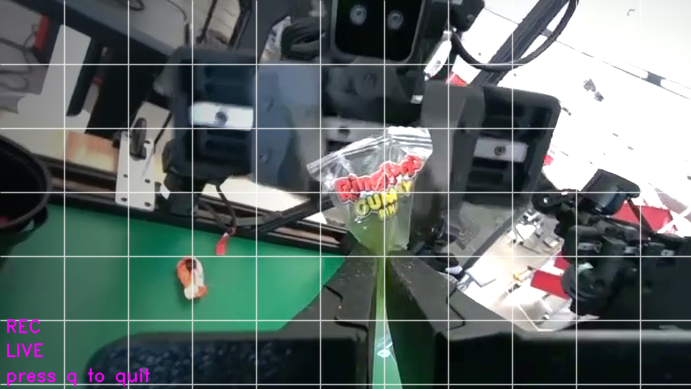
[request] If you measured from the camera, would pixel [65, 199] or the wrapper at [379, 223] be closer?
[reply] The wrapper at [379, 223]
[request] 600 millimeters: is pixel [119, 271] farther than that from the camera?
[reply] No
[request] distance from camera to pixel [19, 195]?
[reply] Approximately 344 millimeters
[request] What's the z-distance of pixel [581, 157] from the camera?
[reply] Approximately 3124 millimeters
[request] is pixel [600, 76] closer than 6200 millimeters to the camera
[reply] Yes
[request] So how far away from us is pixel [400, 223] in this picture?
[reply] Approximately 104 millimeters
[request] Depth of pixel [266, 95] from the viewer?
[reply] Approximately 155 millimeters
